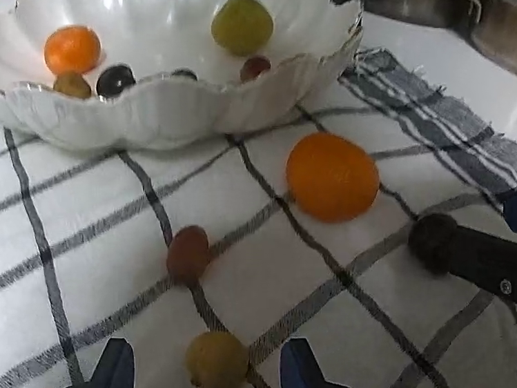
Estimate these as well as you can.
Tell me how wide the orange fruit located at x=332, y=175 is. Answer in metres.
0.046 m.

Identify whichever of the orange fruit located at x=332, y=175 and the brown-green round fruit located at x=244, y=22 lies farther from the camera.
The brown-green round fruit.

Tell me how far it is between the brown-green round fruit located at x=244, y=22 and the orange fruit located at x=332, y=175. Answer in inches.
6.8 in.

